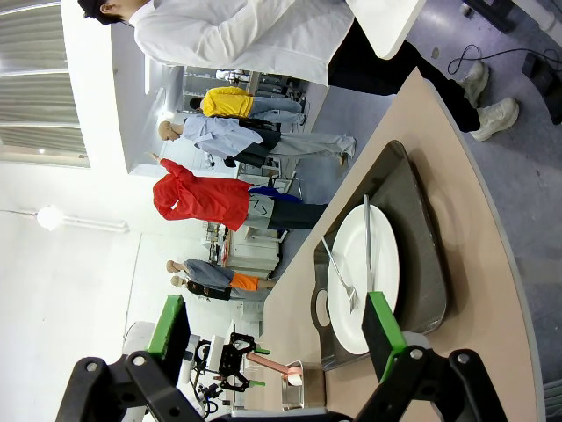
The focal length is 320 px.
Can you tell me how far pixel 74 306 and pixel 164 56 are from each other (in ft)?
16.217

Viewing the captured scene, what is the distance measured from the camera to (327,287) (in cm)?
70.8

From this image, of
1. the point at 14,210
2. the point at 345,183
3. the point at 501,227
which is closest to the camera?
the point at 501,227

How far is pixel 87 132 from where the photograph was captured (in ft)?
11.850

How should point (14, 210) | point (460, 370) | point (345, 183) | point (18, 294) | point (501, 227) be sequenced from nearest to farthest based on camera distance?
point (460, 370), point (501, 227), point (345, 183), point (18, 294), point (14, 210)

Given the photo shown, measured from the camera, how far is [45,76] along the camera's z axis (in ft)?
10.013

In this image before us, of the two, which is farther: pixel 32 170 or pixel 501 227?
pixel 32 170

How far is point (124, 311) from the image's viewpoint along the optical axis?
460.7 centimetres

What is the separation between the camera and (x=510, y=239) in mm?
1018

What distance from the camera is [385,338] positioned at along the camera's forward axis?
4.14 inches

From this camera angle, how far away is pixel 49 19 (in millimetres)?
2404

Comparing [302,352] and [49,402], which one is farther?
[49,402]

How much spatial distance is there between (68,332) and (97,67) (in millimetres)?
3915

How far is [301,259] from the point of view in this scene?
0.951 m

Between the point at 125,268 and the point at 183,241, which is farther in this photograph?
the point at 183,241

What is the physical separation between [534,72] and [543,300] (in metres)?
0.871

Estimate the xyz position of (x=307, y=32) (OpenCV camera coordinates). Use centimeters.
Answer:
(7.8, -55.0, 83.9)

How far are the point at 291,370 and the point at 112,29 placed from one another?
11.261ft

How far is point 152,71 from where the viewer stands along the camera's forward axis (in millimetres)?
3696

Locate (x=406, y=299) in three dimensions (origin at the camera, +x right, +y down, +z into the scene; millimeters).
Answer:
(175, 116, 414)

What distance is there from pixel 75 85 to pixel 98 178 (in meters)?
1.739

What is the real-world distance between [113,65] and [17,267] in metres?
3.884

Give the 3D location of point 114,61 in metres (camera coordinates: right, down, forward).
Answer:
(-1.851, -1.726, 2.881)
